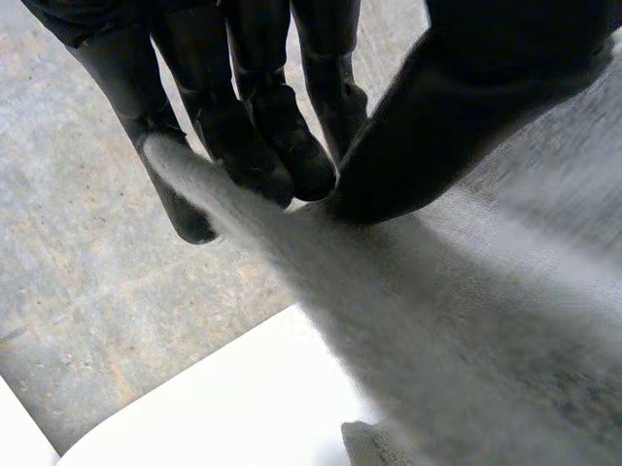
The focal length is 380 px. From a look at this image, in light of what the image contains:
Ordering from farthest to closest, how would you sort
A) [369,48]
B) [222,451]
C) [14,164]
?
[369,48]
[14,164]
[222,451]

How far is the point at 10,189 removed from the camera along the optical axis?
1.337ft

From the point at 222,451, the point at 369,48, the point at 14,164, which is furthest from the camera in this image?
the point at 369,48

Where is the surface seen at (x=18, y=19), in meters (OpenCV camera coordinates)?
(-0.313, -0.232, 0.406)

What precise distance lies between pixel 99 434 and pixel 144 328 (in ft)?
0.386

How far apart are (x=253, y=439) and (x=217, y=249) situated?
0.231 m

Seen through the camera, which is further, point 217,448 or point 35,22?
point 35,22

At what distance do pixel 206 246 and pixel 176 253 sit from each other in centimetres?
3.6

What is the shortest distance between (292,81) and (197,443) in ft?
1.374

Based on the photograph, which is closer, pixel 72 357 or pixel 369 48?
pixel 72 357

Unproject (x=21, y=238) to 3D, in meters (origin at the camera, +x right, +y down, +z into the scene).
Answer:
(-0.316, 0.002, 0.412)

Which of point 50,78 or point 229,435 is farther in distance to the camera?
point 50,78

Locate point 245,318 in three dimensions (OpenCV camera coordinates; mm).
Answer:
(-84, 104, 479)

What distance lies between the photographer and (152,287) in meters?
0.449

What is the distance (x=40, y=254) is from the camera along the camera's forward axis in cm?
41.7

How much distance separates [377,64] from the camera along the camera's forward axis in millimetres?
520

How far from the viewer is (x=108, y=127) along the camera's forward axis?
43.2 cm

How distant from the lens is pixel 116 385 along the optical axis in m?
0.440

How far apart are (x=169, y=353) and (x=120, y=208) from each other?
18.2cm

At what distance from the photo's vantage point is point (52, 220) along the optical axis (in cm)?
41.9

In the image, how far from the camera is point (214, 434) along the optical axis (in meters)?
0.328

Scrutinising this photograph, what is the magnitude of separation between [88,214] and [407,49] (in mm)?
466

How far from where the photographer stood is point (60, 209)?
1.382ft
